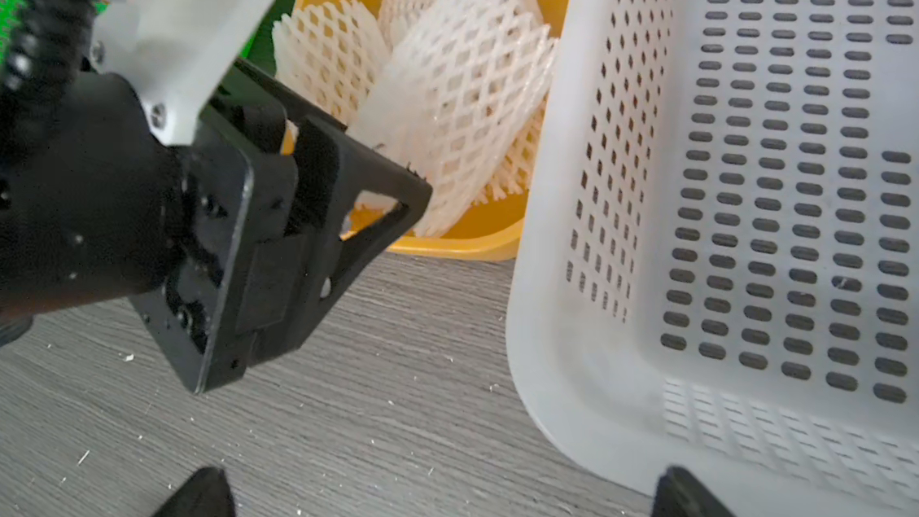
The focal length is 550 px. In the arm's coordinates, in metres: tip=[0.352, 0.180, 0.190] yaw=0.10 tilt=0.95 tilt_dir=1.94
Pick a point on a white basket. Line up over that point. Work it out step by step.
White basket: at (880, 194)
Going straight down, the gripper lands at: (584, 471)
Error right in the image ≈ 0.138 m
Error up in the image ≈ 0.105 m
Image right, in the arm's axes = (cos(yaw), sin(yaw)) = (cos(0.10), sin(0.10)) = (0.995, 0.100)
Image up, in the arm's axes = (-sin(yaw), cos(yaw)) = (-0.100, 0.995)
Move = error right × image right + error up × image up = 0.138 × (0.995, 0.100) + 0.105 × (-0.100, 0.995) = (0.127, 0.118) m
Goal = tip + move = (0.352, 0.180) + (0.127, 0.118) = (0.479, 0.298) m
Length of the move = √(0.127² + 0.118²) = 0.173 m
Lined up already (within 0.02 m)? 0.173 ≥ 0.02, so no
